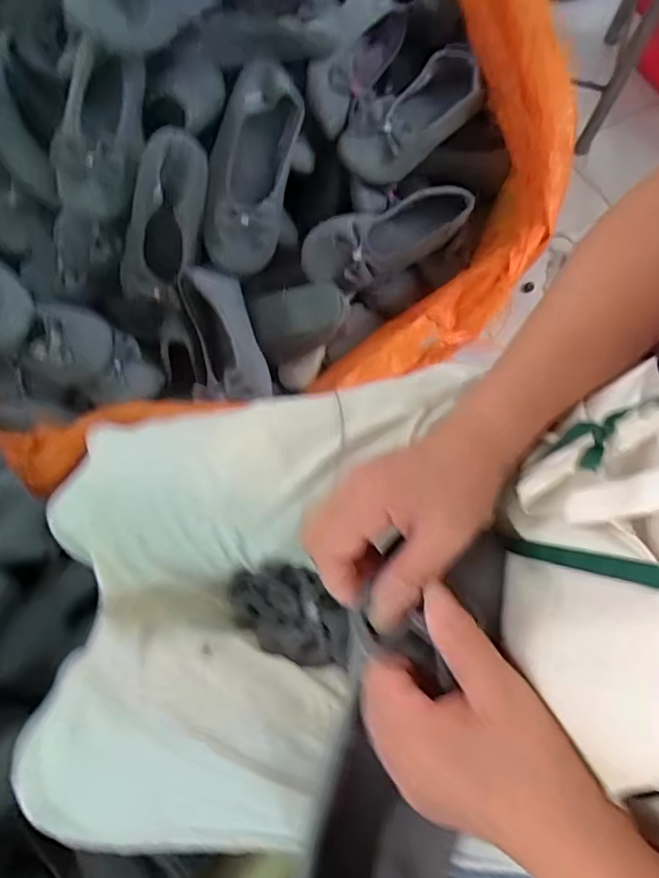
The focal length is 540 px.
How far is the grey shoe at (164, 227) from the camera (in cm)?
65.5
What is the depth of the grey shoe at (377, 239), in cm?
70.5
